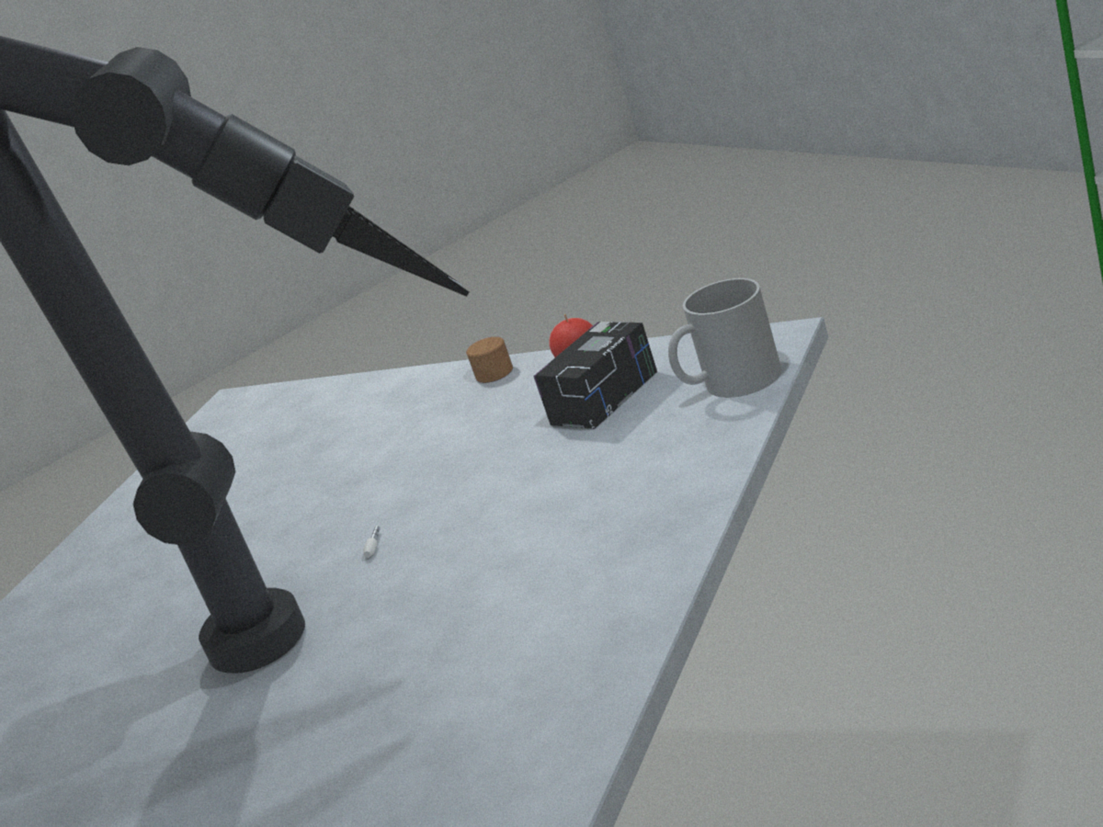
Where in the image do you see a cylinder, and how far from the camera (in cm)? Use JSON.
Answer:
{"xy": [489, 359], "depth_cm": 194.9}

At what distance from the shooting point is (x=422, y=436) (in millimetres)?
1883

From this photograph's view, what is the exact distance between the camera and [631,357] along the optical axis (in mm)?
1802

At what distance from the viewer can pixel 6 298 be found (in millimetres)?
4493

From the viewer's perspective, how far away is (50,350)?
459.5 centimetres

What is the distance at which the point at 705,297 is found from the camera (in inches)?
69.15

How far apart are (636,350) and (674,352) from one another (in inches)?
4.25

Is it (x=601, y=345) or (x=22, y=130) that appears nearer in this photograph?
(x=601, y=345)

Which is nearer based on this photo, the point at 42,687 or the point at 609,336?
the point at 42,687

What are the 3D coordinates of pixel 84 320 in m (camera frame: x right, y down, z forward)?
(-0.412, -0.082, 1.385)

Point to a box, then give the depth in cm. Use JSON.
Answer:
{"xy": [596, 374], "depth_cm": 175.6}

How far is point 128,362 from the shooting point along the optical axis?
141.2cm

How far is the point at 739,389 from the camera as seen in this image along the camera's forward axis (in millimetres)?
1719

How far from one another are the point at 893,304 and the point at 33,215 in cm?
284.0

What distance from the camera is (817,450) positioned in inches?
132.14

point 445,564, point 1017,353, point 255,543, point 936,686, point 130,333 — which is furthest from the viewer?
point 1017,353

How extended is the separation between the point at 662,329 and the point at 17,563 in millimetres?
1799

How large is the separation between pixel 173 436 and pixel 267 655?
237mm

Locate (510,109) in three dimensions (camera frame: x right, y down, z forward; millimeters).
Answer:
(-140, -1041, 5386)
